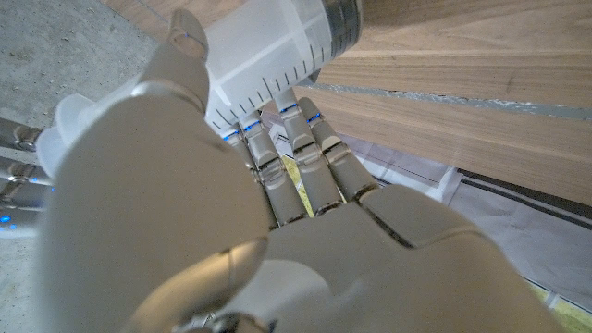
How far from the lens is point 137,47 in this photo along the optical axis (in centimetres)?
58.4

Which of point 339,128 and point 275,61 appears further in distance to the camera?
point 339,128

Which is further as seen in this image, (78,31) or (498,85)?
(78,31)

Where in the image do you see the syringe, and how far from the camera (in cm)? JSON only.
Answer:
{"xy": [268, 55], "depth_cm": 11.5}

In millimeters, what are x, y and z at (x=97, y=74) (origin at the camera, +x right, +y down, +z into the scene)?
(-509, -234, 544)

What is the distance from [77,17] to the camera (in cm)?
50.1

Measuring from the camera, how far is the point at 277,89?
130 mm

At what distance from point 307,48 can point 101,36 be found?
69.6 cm

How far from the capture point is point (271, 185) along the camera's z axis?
12.6cm

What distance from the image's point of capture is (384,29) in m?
0.190

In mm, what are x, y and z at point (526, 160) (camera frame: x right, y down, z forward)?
(323, -14, 285)

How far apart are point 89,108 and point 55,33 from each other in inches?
24.76

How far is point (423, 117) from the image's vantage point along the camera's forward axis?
1.009ft

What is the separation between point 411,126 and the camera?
1.143 ft

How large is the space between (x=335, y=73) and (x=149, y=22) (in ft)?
1.560

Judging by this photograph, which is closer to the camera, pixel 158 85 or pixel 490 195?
pixel 158 85

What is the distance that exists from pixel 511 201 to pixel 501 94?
288 millimetres

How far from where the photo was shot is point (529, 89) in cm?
17.9
